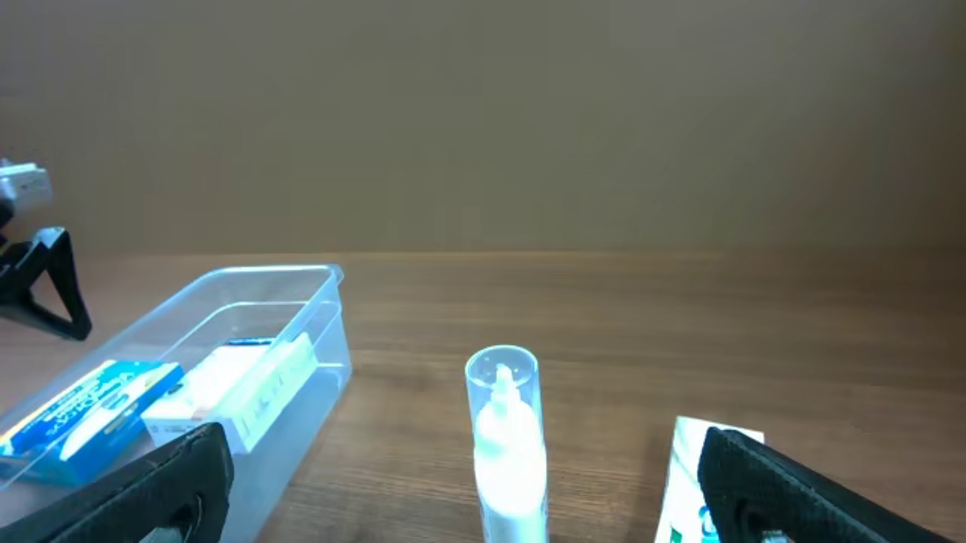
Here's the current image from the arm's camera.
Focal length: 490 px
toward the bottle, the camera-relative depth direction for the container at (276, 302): closer
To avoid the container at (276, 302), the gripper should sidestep right.
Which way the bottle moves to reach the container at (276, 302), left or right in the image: left.
